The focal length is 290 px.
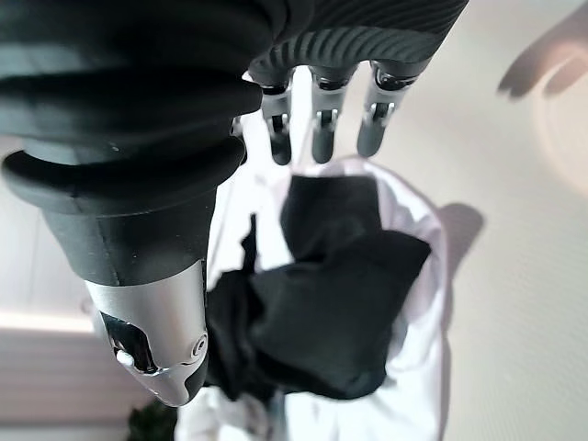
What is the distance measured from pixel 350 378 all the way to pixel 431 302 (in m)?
0.102

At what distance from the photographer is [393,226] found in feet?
0.950

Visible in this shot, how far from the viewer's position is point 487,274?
0.221m

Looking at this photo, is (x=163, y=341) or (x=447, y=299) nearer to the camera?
(x=163, y=341)

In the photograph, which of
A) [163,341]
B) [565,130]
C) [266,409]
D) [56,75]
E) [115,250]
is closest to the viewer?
[56,75]

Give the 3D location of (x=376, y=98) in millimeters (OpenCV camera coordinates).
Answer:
(44, -63, 137)

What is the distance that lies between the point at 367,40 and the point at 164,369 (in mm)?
113

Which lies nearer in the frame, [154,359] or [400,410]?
[154,359]

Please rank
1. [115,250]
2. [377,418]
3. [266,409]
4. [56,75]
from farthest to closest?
[266,409] > [377,418] > [115,250] > [56,75]

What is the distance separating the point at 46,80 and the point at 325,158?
0.490 feet

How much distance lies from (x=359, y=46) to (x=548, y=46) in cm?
23.5

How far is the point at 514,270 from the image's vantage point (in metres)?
0.209

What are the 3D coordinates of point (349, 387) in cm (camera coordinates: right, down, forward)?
(6.3, 14.4, 27.5)

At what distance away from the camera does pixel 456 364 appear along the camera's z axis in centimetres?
22.7

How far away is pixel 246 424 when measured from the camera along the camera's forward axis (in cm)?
36.6

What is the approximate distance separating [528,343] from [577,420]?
0.173 ft

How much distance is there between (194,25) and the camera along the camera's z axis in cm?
4.6

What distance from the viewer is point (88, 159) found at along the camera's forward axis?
51 mm

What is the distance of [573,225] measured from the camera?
0.189m

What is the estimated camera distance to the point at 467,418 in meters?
0.219

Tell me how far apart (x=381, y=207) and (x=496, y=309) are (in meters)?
0.133

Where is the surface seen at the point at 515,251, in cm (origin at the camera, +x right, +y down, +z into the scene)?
(16.7, 1.3, 21.0)

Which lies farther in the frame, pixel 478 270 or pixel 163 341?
pixel 478 270
